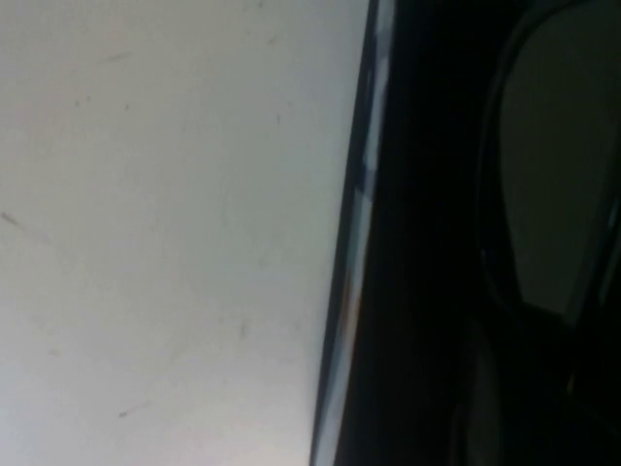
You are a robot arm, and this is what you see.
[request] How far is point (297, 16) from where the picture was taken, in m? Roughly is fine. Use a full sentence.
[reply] The camera is separated from point (297, 16) by 0.18 m.
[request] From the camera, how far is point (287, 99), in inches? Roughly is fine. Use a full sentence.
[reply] The camera is separated from point (287, 99) by 7 in.
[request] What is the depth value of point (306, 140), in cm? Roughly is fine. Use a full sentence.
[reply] Point (306, 140) sits 19 cm from the camera.
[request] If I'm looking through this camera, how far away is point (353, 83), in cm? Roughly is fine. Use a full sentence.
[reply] From where the picture was taken, point (353, 83) is about 18 cm away.
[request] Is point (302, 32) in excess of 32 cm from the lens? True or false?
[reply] false
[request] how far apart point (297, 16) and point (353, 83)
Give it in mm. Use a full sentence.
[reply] The direct distance between point (297, 16) and point (353, 83) works out to 26 mm.
